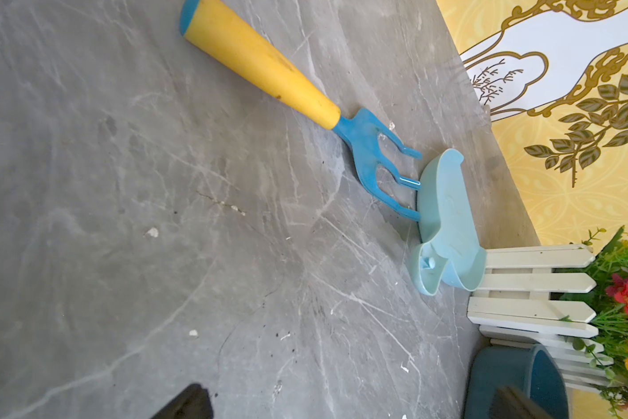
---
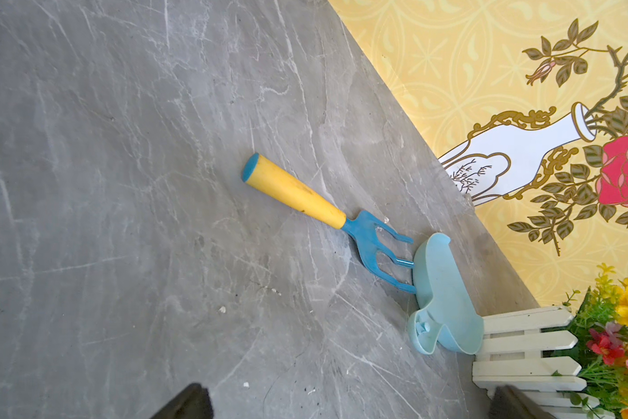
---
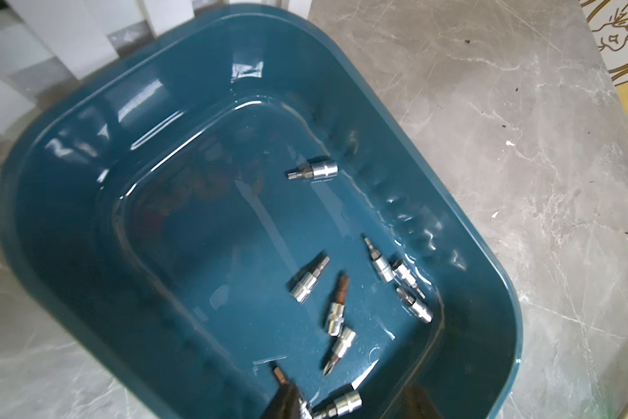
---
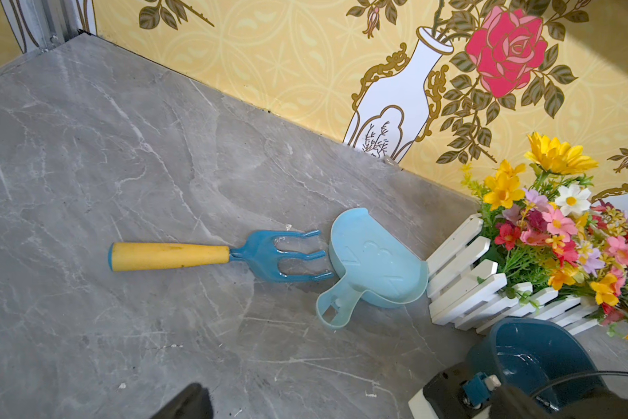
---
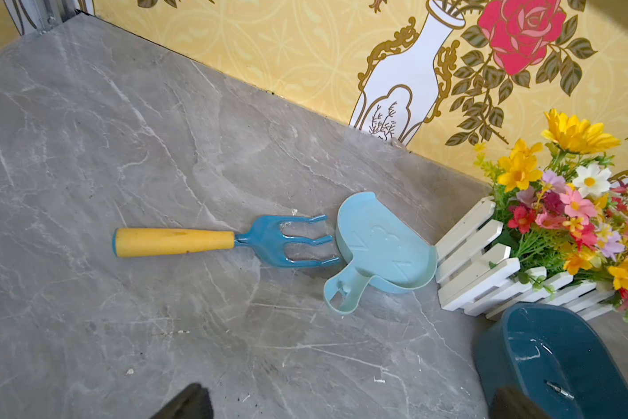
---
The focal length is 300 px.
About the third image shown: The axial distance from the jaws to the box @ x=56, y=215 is 6 cm.
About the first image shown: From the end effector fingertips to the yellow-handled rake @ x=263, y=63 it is 17 cm.
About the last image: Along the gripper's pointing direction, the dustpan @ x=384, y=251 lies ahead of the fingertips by 28 cm.
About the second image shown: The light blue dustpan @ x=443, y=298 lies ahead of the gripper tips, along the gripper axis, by 25 cm.
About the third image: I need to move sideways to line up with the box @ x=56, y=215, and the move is 12 cm left.
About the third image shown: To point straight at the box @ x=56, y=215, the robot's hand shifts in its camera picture up.
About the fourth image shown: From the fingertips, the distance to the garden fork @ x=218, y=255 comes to 25 cm.
